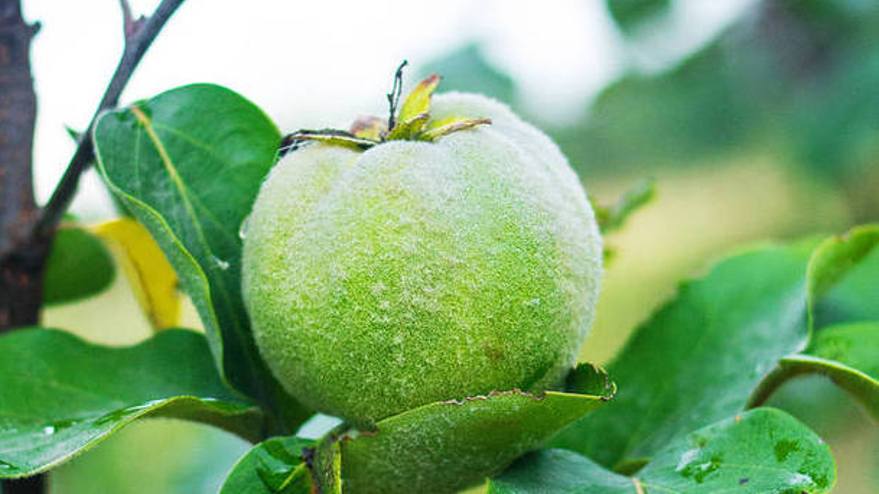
- the green fruit near (420, 262) depth: 33.6 cm
- farther from lens, the point at (181, 181) or the yellowing leaf near (145, 270): The yellowing leaf near (145, 270)
- nearer to lens (the point at (709, 348) / the point at (423, 208)): The point at (423, 208)
- true distance the green fruit near (420, 262) to the point at (390, 241): 0.6 cm
